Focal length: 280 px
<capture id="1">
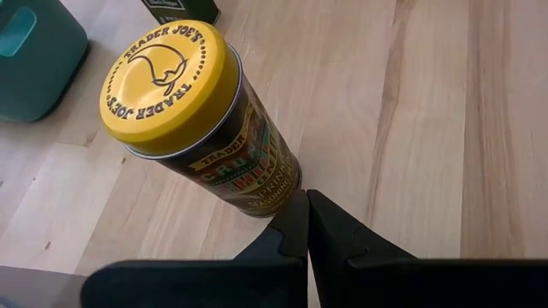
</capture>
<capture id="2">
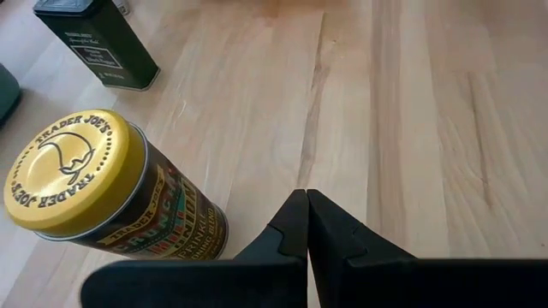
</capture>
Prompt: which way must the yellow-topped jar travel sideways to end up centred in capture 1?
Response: right

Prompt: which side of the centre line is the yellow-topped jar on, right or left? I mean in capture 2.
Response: left

